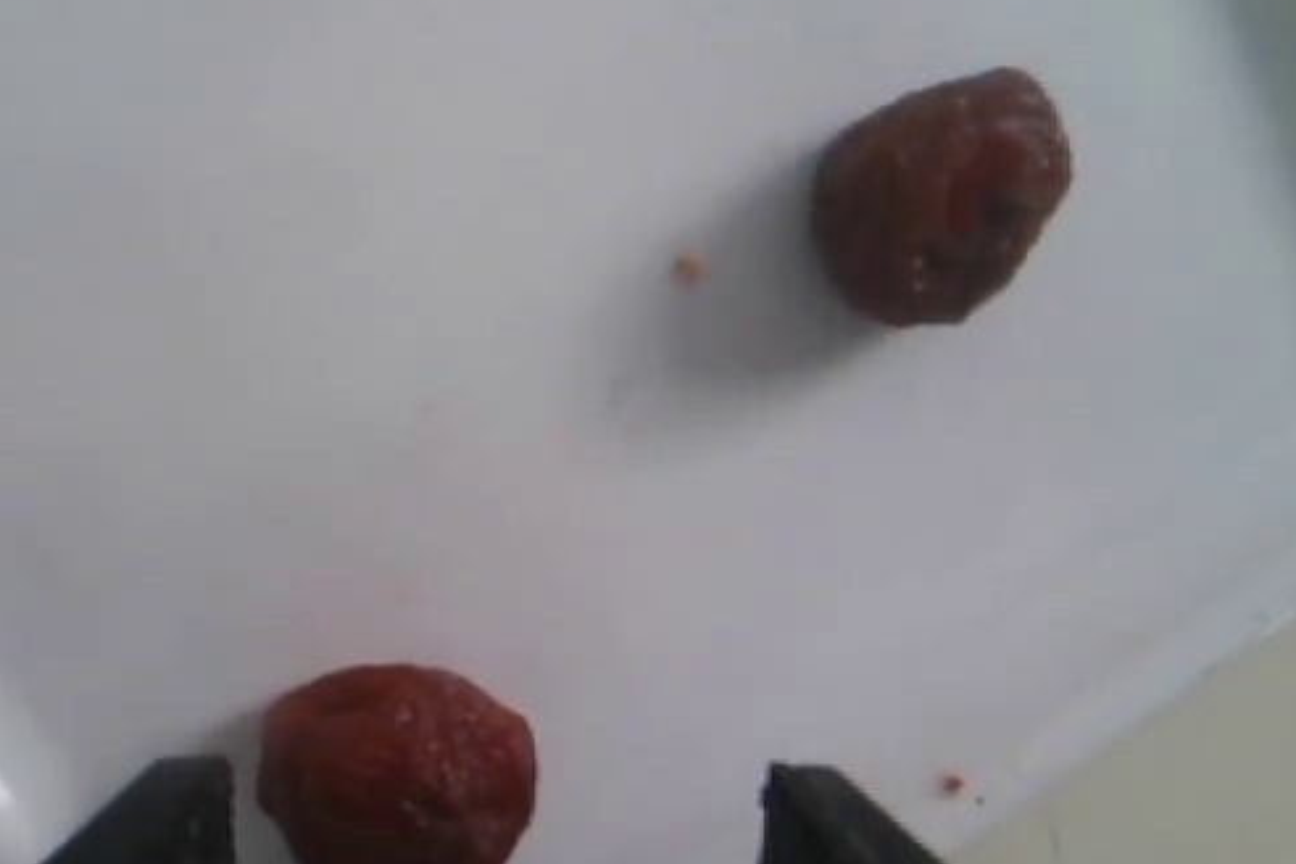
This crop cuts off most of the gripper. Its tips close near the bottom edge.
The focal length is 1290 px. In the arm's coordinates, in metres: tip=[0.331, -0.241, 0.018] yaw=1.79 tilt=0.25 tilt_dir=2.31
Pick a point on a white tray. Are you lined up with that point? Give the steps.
White tray: at (175, 330)
Where the gripper would land: (491, 807)
Offset right in the image ≈ -0.028 m
Offset up in the image ≈ 0.046 m
Image right, in the arm's axes = (cos(yaw), sin(yaw)) = (cos(1.79), sin(1.79)) = (-0.217, 0.976)
Image up, in the arm's axes = (-sin(yaw), cos(yaw)) = (-0.976, -0.217)
Move = offset right * image right + offset up * image up = -0.028 * (-0.217, 0.976) + 0.046 * (-0.976, -0.217) = (-0.039, -0.037) m
Target = tip + move = (0.331, -0.241) + (-0.039, -0.037) = (0.292, -0.278) m
Distance to move = sqrt((-0.039)^2 + (-0.037)^2) = 0.054 m
Lined up (within 0.02 m)? 0.054 >= 0.02, so no
